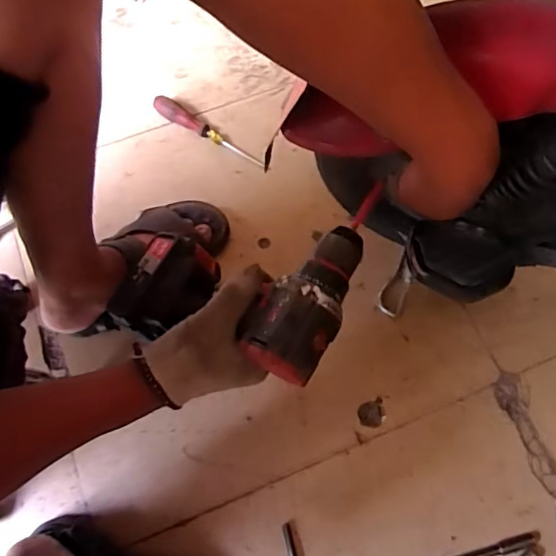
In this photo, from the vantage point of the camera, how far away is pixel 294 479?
0.698 meters

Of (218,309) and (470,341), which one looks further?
(470,341)

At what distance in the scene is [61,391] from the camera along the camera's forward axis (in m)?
0.429

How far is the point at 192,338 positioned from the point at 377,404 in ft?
1.253

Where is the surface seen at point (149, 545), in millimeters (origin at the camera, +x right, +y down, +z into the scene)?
(-169, 351, 678)

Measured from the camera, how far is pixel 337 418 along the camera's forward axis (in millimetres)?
727

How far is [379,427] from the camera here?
71.7 cm

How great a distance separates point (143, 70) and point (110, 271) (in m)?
0.454

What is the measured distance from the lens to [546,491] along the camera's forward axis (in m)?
0.691

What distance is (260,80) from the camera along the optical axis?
929 millimetres

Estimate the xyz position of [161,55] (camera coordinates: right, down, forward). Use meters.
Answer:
(-0.215, -0.410, 0.950)

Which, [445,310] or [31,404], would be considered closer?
[31,404]

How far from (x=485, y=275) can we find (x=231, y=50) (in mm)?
660

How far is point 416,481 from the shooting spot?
69.1 centimetres

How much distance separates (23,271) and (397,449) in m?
0.653

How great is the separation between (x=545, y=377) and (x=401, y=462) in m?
0.248

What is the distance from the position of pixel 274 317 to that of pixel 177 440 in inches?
15.34

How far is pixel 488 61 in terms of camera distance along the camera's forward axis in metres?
0.419

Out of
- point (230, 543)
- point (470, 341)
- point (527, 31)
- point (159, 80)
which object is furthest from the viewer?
point (159, 80)

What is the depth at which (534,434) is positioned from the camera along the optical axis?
71.9 centimetres

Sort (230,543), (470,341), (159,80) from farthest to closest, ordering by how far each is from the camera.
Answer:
(159,80) > (470,341) > (230,543)

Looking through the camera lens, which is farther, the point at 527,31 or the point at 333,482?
the point at 333,482

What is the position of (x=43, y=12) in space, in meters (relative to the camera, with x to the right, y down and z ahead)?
(-0.175, -0.198, 0.385)
